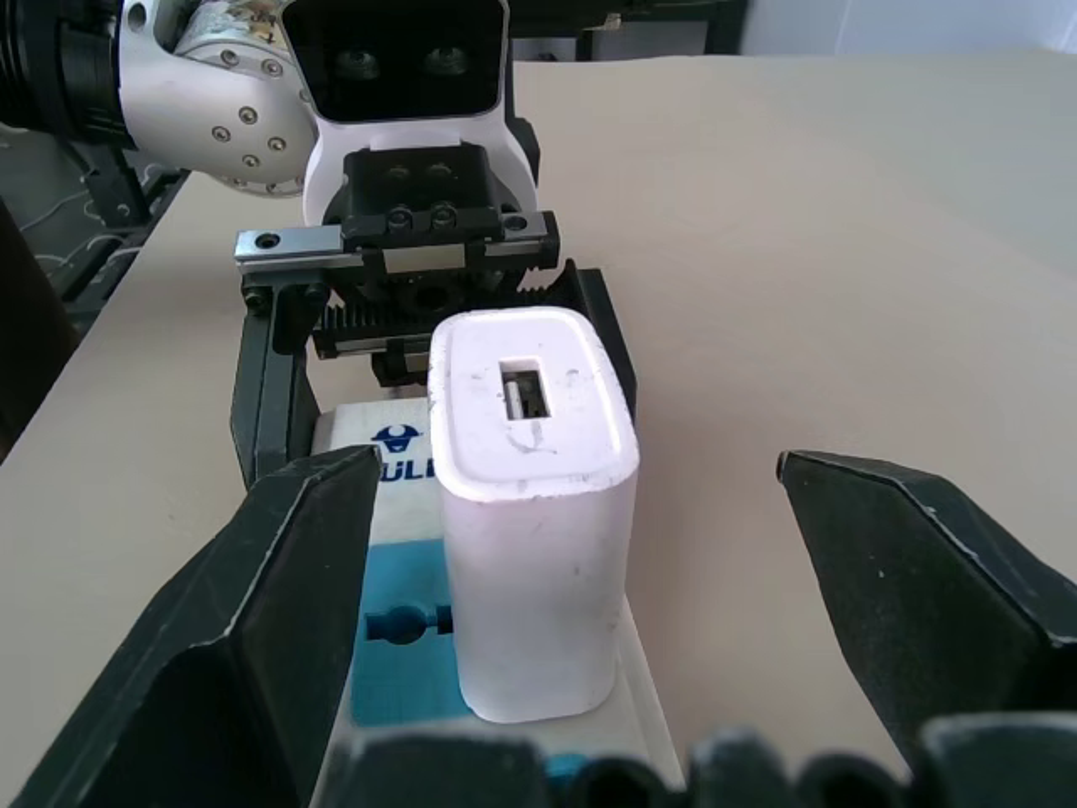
How wide do my fingers need to spread to hold the white charger? about 2.5 cm
What's the overall length of the white charger? about 6.6 cm
For this image, determine the depth of the white charger. about 9.0 cm
